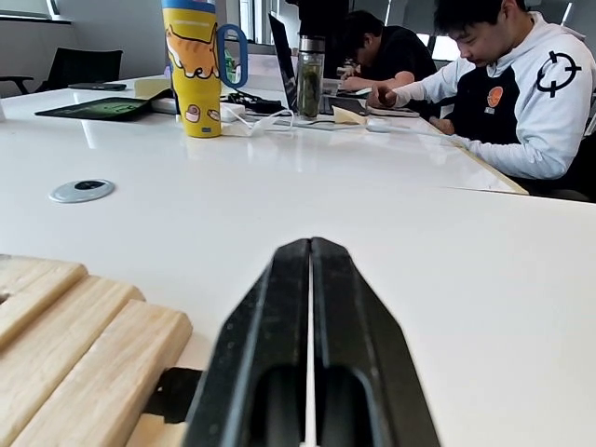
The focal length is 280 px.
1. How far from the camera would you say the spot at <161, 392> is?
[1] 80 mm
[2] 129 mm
2
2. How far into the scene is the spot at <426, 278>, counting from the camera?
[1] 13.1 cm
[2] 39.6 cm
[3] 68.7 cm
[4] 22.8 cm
4
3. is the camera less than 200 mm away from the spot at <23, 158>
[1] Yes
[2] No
2
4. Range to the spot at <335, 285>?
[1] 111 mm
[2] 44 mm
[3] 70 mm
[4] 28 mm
3
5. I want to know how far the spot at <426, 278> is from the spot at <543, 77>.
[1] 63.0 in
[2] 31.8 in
2
